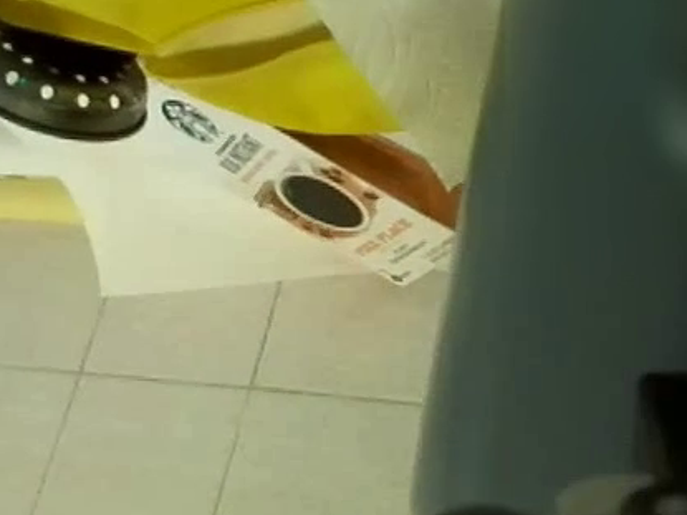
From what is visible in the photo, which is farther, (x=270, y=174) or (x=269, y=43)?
(x=270, y=174)

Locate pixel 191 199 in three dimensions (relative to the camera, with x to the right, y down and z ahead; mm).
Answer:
(-79, -30, 675)

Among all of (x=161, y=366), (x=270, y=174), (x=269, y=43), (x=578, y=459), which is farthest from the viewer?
(x=161, y=366)

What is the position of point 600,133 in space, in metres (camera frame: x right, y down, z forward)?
(0.039, -0.019, 0.180)

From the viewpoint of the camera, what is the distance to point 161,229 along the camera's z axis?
70.8 cm

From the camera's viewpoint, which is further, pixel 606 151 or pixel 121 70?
pixel 121 70

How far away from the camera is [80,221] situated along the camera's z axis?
31.09 inches

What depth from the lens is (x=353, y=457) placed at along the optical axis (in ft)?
2.111

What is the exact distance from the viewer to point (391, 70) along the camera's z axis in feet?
1.439

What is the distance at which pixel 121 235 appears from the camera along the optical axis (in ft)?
2.383

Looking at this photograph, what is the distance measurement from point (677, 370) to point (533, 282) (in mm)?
27

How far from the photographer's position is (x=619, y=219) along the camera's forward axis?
0.572ft

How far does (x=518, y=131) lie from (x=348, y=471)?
18.38 inches

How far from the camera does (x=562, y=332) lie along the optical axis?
0.174 metres

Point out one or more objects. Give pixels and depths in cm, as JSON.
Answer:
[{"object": "mug", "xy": [598, 231], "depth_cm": 17.6}]

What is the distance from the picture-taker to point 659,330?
0.544 feet

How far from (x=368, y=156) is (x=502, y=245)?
394 millimetres

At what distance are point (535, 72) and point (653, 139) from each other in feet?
0.091
